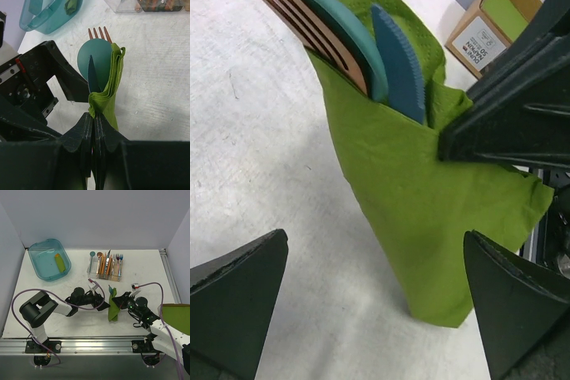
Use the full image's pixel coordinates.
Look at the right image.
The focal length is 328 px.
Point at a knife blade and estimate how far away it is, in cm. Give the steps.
Position in the image: (396, 67)
Edge pixels: (391, 16), (411, 117)
Size in the image = √((411 - 391)² + (117 - 16)²) = 103 px
True size ≈ 3.5 cm
Depth = focal length · true size / size in the image = 328 · 3.5 / 103 = 11.1 cm
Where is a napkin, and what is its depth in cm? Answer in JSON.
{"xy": [413, 203], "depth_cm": 15.1}
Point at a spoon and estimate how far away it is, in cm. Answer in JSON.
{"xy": [352, 37], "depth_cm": 9.4}
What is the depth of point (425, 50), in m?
0.119
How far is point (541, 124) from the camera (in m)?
0.136
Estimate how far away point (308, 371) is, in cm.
18.6
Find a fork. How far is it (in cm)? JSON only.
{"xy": [354, 72], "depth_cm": 10.9}
